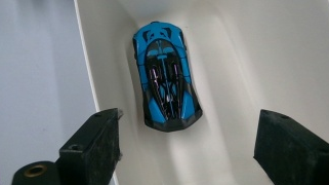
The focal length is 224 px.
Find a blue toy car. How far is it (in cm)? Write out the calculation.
Location: (165, 82)
Edges: (140, 80), (190, 72)
Span in the image = √((190 − 140)² + (80 − 72)²) = 51 px
Physical span ≈ 6.2 cm
Depth = focal length × physical span / span in the image = 224 × 6.2 / 51 = 27.2 cm
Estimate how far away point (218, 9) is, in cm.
32.9
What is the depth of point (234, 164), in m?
0.282
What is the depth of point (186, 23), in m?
0.325
